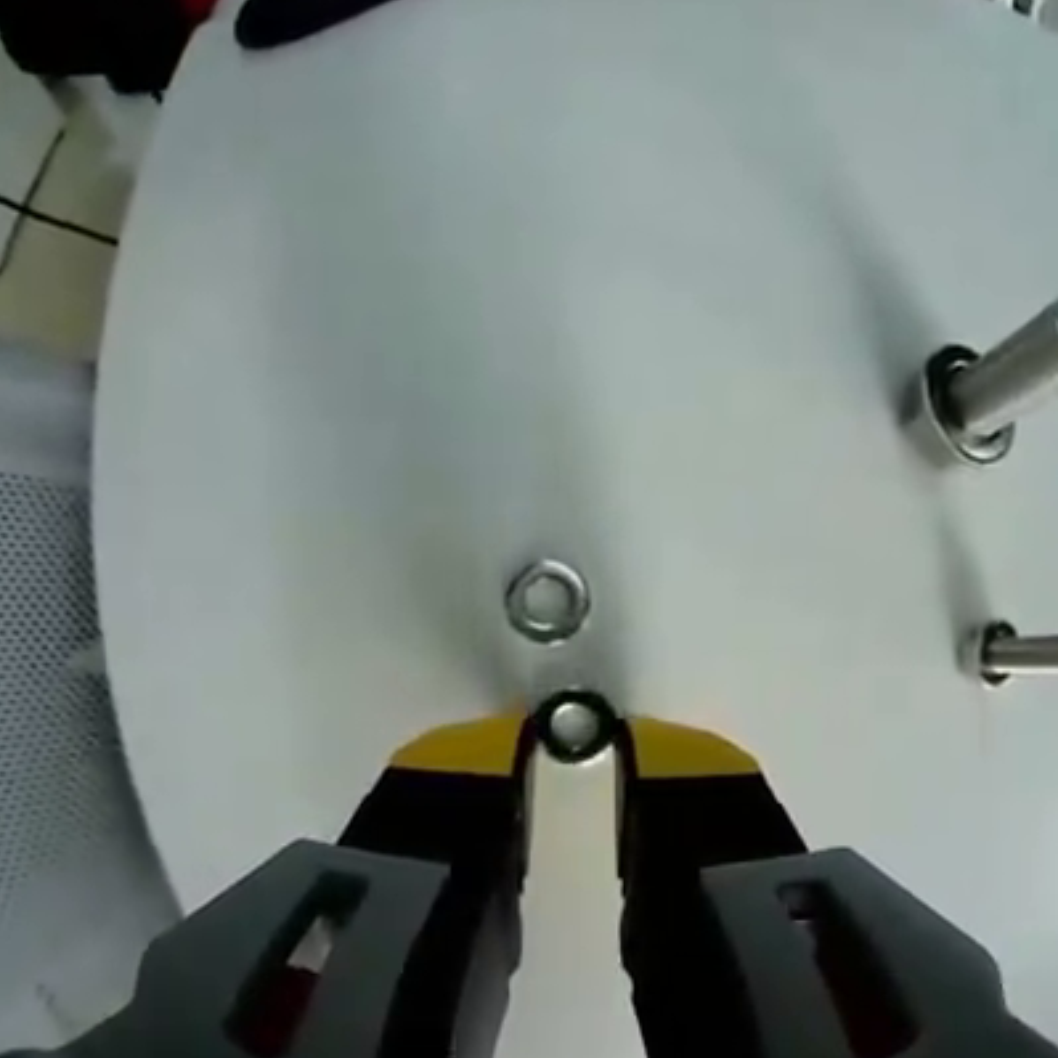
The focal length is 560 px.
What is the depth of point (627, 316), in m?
0.146
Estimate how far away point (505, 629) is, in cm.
12.7
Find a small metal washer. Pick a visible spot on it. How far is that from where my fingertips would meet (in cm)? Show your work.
Where the fingertips would meet: at (564, 733), depth ≈ 12.5 cm
Small metal washer: at (563, 624), depth ≈ 12.6 cm
Ahead = object depth - fingertip depth = 12.6 - 12.5 = 0.1 cm
Right of the fingertips ≈ 0.0 cm
Down from the fingertips ≈ -2.8 cm
Straight-line distance = sqrt(ahead^2 + right^2 + down^2) = sqrt(0.1^2 + 0.0^2 + (-2.8)^2) = 2.8 cm
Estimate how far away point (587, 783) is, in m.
0.118
